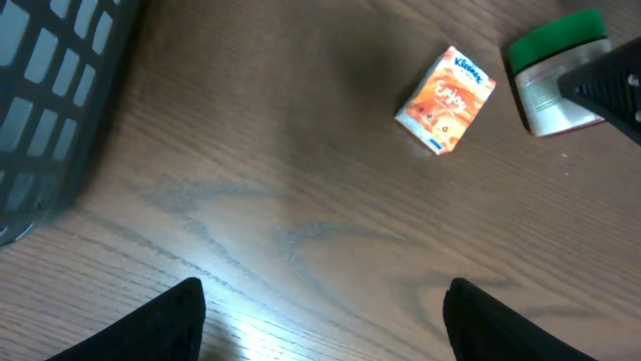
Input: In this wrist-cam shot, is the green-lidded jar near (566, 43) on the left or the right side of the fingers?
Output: right
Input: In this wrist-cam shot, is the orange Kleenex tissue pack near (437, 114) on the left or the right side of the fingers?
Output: right
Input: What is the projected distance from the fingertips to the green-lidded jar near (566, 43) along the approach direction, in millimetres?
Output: 202 millimetres
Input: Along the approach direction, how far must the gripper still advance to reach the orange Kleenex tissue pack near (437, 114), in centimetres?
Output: 18.3 centimetres
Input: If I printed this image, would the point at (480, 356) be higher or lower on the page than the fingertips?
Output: lower
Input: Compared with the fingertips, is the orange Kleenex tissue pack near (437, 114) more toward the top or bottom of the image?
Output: top
